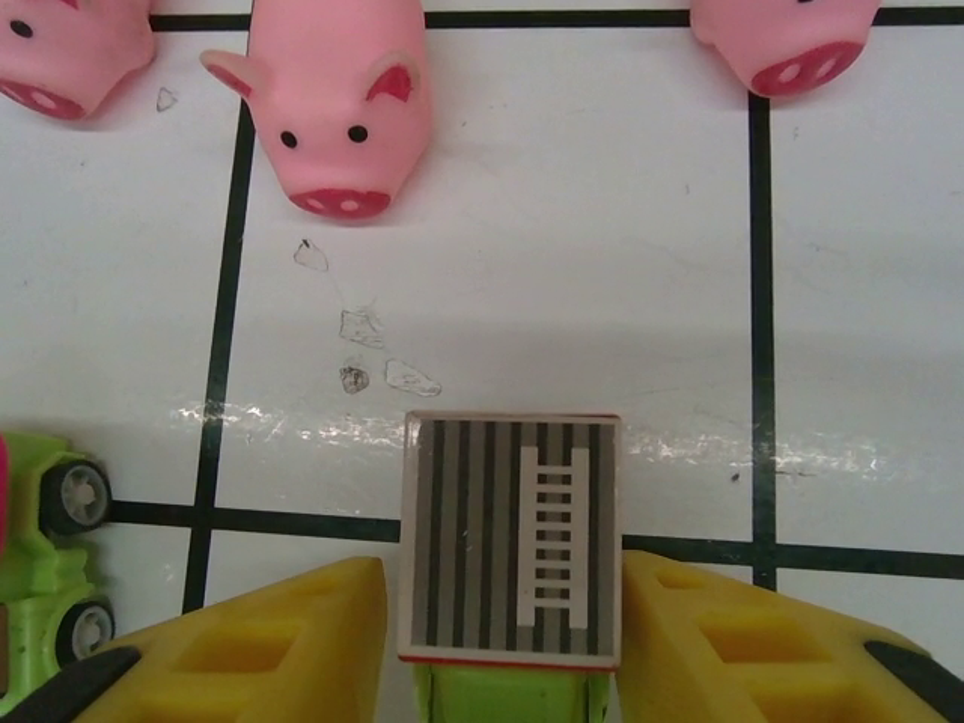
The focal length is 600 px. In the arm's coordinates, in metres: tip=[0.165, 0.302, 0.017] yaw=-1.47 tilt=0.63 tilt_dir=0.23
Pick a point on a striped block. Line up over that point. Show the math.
Striped block: pixel (509, 530)
Spot straight below the gripper: (494, 587)
Offset right in the picture ≈ 0.004 m
Offset up in the picture ≈ 0.012 m
Picture right, in the arm's axes = (cos(yaw), sin(yaw)) = (cos(-1.47), sin(-1.47)) = (0.101, -0.995)
Picture up, in the arm's axes = (-sin(yaw), cos(yaw)) = (0.995, 0.101)
Move = offset right · picture right + offset up · picture up = 0.004 · (0.101, -0.995) + 0.012 · (0.995, 0.101) = (0.012, -0.003) m
Goal = tip + move = (0.165, 0.302) + (0.012, -0.003) = (0.177, 0.299) m
Length of the move = √(0.012² + (-0.003)²) = 0.012 m
Lined up to begin with (within 0.02 m)? 0.012 < 0.02, so yes
